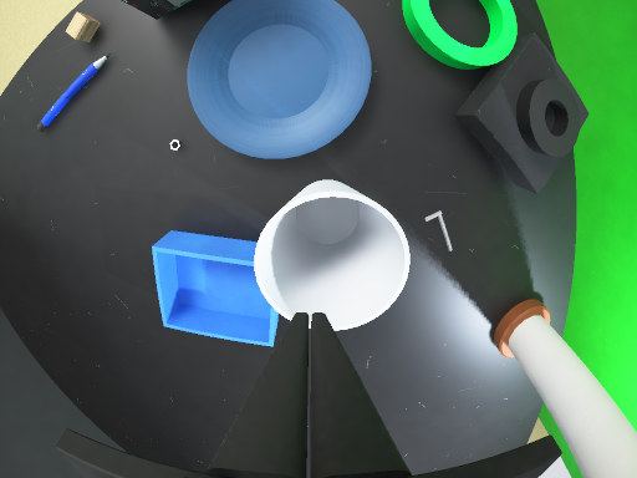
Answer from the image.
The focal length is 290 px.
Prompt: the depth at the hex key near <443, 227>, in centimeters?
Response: 26.8

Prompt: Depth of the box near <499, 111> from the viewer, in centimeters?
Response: 19.2

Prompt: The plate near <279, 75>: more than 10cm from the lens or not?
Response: Yes

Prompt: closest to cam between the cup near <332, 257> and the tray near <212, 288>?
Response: cup

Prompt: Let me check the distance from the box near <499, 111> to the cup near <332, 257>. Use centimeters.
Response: 19.4

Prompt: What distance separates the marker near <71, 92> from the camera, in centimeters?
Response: 20.3

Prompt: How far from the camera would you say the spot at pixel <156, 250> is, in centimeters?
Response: 23.6

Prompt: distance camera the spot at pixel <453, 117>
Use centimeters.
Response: 23.2

